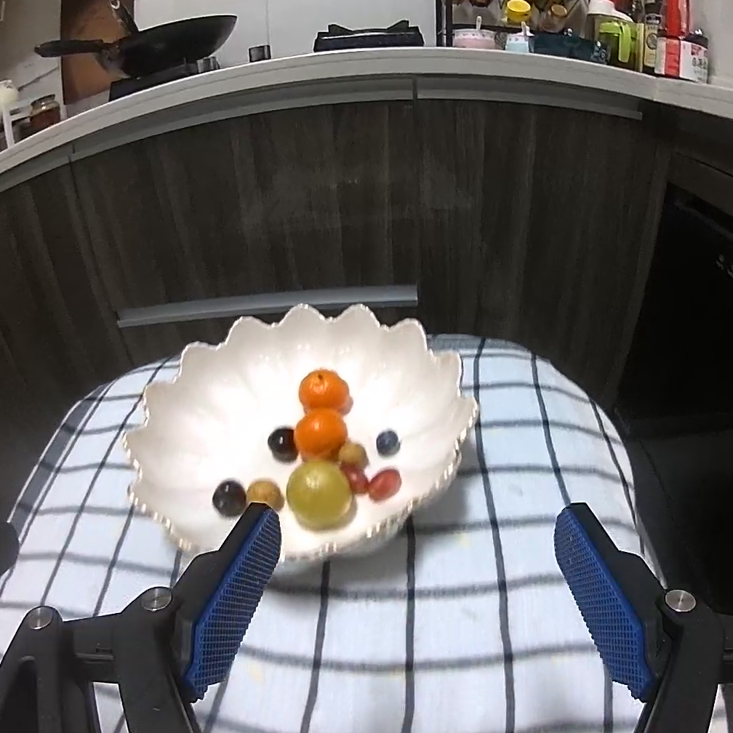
Give your best guess for how wide the yellow-green grape seen at (x=321, y=499) is. A rough figure will do.
Answer:
Roughly 46 millimetres
Quick one: the yellow-green grape seen at (x=321, y=499) or the blueberry seen at (x=385, y=443), which is farther out from the camera?
Answer:
The blueberry
The scalloped bowl is how far from the camera? A rough figure will do.
Answer:
Roughly 388 millimetres
